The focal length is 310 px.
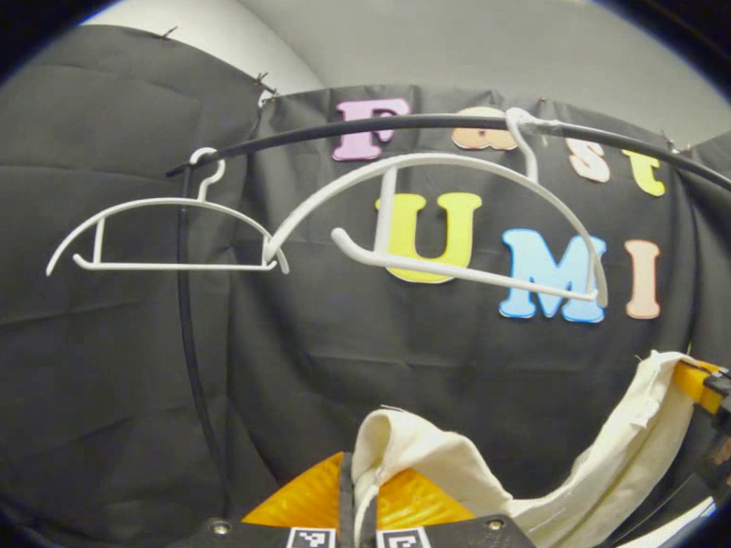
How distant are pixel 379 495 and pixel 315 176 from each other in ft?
3.735

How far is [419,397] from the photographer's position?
842 millimetres

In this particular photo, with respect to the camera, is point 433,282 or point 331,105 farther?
point 331,105

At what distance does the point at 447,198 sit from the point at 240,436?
4.051 ft

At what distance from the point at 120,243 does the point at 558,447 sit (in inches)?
58.44

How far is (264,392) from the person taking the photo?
98.9cm

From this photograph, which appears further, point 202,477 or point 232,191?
point 232,191

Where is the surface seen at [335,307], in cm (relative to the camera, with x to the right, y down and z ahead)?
(-9.5, 12.1, 94.0)

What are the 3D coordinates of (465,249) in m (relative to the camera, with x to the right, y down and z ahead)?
(0.316, -0.093, 0.917)

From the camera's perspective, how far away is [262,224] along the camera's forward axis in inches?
42.65

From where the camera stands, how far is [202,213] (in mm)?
924

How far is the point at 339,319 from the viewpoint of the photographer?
0.934 meters

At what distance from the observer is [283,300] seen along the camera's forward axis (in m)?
0.992

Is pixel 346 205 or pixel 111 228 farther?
pixel 346 205

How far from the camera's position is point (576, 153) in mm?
845

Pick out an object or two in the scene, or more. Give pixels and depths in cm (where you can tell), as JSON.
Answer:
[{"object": "cream garment", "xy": [431, 473]}, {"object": "bare white hanger", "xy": [450, 232]}, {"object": "black rail", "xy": [431, 123], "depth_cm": 27.1}, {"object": "black upright pole", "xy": [188, 337], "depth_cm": 43.6}]

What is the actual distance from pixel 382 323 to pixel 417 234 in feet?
1.136

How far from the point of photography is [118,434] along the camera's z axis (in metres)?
0.492
